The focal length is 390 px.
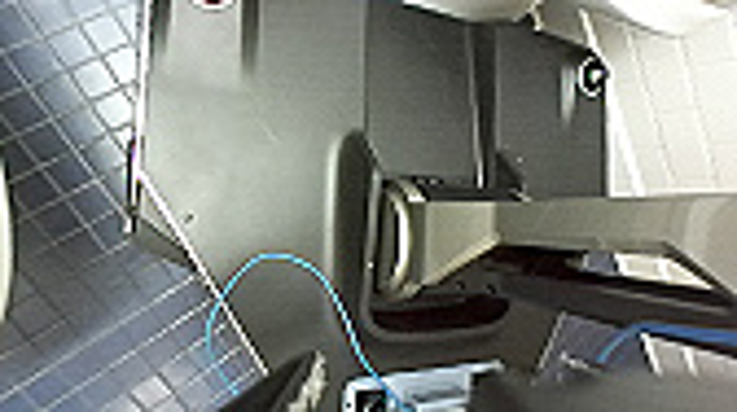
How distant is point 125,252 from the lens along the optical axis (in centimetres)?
61.8

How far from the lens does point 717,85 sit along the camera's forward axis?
76.1 cm

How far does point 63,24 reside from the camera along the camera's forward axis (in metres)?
0.561

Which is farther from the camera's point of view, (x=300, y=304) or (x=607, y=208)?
(x=300, y=304)

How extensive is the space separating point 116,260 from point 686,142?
1.115 metres

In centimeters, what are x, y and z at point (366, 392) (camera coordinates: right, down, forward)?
(0.3, 19.5, 43.6)

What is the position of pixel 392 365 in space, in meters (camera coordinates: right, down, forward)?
(0.034, 0.172, 0.452)

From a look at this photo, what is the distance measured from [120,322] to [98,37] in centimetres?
43.7

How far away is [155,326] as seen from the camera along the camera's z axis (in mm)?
644

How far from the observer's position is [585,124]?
595 mm

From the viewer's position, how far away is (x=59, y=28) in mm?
560

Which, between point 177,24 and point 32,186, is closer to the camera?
point 177,24

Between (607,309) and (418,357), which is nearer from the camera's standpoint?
(607,309)

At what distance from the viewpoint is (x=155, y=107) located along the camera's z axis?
36.3cm

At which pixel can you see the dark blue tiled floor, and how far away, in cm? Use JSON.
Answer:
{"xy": [76, 221], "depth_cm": 58.9}

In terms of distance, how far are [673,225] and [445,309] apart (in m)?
0.333

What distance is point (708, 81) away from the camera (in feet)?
2.532

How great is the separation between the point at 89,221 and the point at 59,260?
0.071 meters
